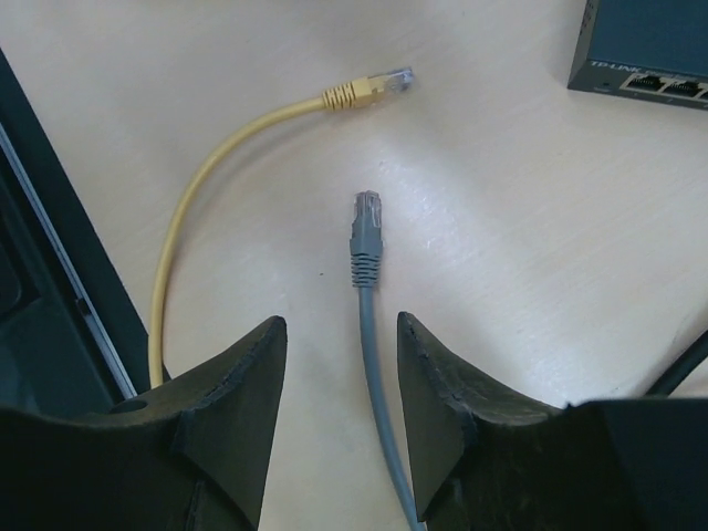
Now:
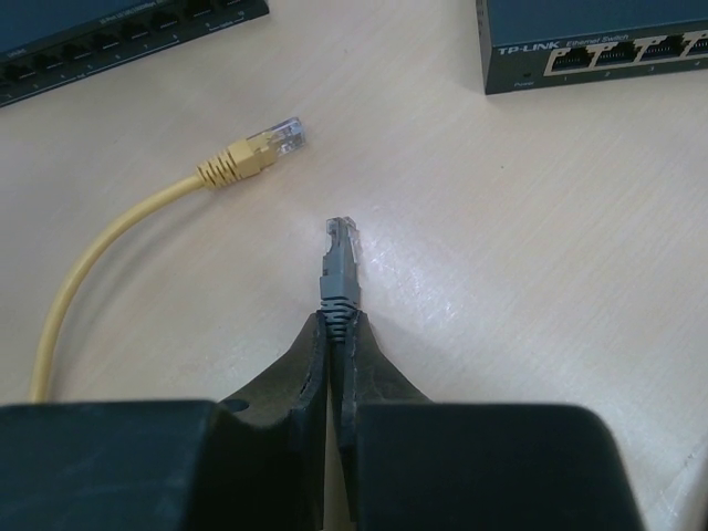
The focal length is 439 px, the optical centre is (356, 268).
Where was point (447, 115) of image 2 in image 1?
[531, 98]
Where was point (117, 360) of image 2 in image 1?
[227, 225]
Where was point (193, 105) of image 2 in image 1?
[319, 26]
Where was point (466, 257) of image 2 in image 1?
[511, 217]
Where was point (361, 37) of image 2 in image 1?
[479, 3]
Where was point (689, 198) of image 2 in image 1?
[690, 218]
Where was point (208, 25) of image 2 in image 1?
out of view
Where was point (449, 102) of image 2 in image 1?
[536, 87]
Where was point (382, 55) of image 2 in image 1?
[492, 27]
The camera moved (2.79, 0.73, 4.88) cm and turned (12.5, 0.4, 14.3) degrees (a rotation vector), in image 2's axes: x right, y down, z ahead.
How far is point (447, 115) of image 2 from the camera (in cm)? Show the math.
Same point in image 1: (531, 98)
Lens distortion: small
Without the rotation = (531, 98) rotated by (-12.5, -0.4, -14.3) degrees = (483, 166)
Disparity in y = 166 − 115 = 51 px
Pixels from centre = 166 − 268 = -102 px
Depth = (focal length × move down − pixels from centre × move ahead) / disparity = (439 × 0.73 − (-102) × 4.88) / 51 = (320.47 − (-497.76)) / 51 = 818.23 / 51 = 16.0 cm
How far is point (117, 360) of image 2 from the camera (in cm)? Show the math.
Same point in image 1: (227, 225)
Lens distortion: small
Without the rotation = (227, 225) rotated by (-12.5, -0.4, -14.3) degrees = (228, 354)
Disparity in x = 228 − 117 = 111 px
Pixels from centre = 228 − 356 = -128 px
Depth = (focal length × move right − pixels from centre × move ahead) / disparity = (439 × 2.79 − (-128) × 4.88) / 111 = (1224.81 − (-624.64)) / 111 = 1849.45 / 111 = 16.7 cm
